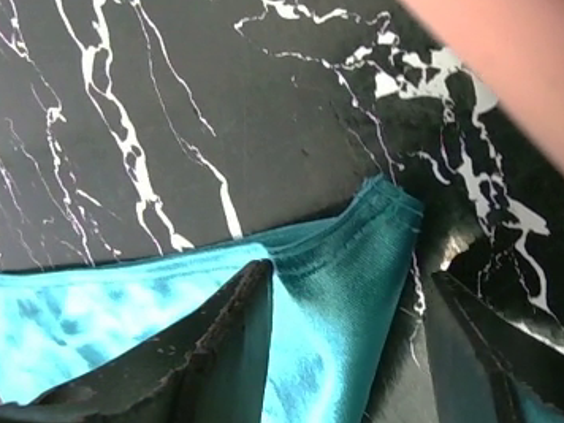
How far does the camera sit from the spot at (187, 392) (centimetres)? Roughly 8.0 centimetres from the viewpoint.
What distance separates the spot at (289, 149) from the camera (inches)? It's about 6.7 inches away.
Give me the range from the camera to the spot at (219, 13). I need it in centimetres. 17.0 centimetres, roughly.
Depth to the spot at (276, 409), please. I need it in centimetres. Looks like 20.7 centimetres.
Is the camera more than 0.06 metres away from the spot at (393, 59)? Yes
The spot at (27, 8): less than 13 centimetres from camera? No
